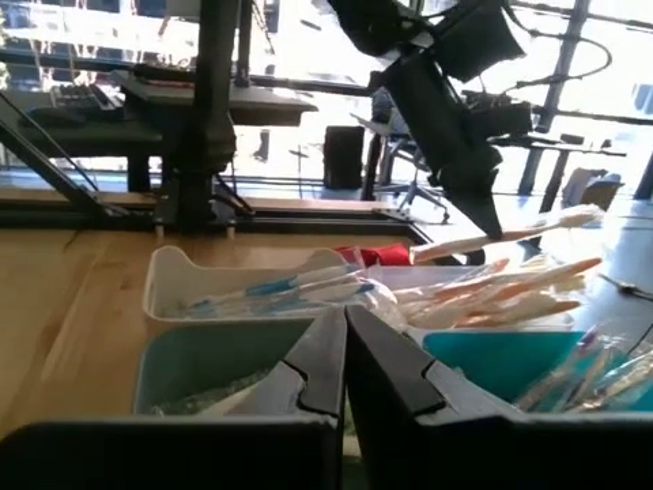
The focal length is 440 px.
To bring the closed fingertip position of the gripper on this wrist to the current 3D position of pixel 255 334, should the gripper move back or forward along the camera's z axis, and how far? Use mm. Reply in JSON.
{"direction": "forward", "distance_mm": 228}

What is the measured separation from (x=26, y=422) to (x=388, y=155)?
3474 millimetres

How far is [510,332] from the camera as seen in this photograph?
0.403 metres

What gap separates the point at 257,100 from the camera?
120.5 cm

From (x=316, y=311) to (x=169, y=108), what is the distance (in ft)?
2.677

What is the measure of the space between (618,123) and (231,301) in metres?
4.904

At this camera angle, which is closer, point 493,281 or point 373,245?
point 493,281

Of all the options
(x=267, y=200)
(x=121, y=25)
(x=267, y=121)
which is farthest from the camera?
(x=121, y=25)

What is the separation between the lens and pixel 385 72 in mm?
454

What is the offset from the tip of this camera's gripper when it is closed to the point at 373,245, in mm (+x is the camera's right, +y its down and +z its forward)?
(70, -17, 618)

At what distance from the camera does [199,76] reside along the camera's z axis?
1.941 feet

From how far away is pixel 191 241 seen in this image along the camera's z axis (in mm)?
645

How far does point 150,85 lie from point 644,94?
184.98 inches

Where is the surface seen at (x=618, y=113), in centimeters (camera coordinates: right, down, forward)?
(273.3, -123.4, 419.8)

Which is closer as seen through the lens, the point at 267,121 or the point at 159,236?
the point at 159,236

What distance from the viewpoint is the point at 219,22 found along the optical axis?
0.562 metres

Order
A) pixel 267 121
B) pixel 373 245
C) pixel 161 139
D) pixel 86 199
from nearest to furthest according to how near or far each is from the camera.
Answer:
pixel 86 199 → pixel 373 245 → pixel 161 139 → pixel 267 121

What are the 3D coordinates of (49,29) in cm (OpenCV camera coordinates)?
(-192.9, -150.1, 293.9)

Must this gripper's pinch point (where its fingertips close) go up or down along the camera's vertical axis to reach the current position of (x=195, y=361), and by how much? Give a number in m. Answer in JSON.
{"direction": "down", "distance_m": 0.070}

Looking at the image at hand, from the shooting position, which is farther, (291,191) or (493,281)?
(291,191)

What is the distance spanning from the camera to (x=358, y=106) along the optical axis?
3522mm

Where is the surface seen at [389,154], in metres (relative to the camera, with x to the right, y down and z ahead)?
(0.509, -0.737, 3.598)

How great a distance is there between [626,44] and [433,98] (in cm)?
460.7

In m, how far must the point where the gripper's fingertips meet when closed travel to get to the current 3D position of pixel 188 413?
0.238

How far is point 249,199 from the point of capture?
0.811 metres

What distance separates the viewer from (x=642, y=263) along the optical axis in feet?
10.303

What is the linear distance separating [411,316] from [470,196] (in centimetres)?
13.7
